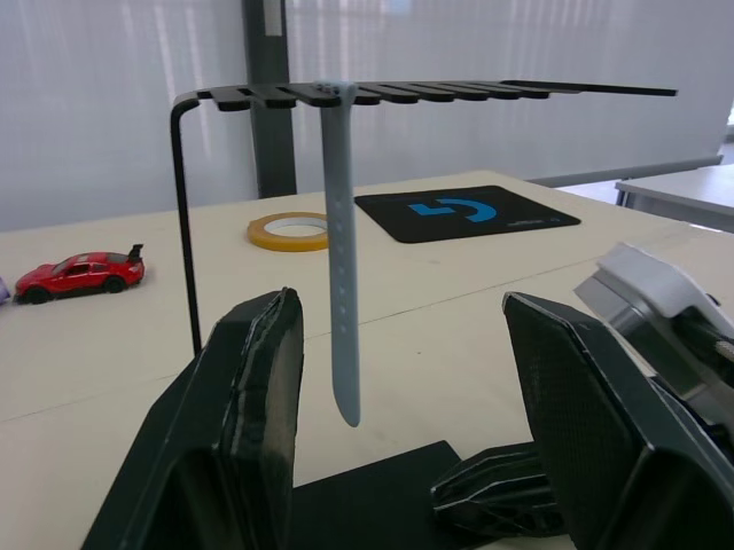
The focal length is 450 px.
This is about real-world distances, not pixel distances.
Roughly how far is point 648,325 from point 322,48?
0.814 metres

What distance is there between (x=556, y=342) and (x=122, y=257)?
1.353 feet

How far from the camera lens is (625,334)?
13.8 cm

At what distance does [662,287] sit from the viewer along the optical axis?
129mm

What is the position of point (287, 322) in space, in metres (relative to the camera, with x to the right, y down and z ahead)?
(-0.013, 0.008, 0.079)

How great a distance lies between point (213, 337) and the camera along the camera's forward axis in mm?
69

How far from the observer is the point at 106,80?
0.676m

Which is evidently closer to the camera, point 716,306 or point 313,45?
point 716,306

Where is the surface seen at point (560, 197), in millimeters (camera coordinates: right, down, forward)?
(317, -128, 708)

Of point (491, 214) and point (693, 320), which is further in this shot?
point (491, 214)

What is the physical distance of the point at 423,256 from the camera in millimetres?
469

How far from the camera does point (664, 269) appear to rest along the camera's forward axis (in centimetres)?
13.2

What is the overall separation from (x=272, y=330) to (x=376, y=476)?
0.503 ft

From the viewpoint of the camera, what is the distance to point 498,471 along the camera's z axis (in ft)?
0.579

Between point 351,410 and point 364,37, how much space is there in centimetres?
85.0

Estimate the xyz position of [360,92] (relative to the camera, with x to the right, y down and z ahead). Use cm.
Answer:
(0.0, -4.5, 10.9)

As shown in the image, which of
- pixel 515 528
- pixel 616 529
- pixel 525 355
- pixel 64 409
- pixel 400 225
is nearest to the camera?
pixel 616 529

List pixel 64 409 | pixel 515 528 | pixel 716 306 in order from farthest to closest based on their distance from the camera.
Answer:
pixel 64 409 > pixel 515 528 > pixel 716 306

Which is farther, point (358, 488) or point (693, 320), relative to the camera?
point (358, 488)

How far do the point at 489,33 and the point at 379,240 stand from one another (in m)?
0.691

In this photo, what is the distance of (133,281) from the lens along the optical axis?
39.3 cm

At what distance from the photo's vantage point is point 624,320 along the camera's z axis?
0.137m

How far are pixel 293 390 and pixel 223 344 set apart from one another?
0.063 feet
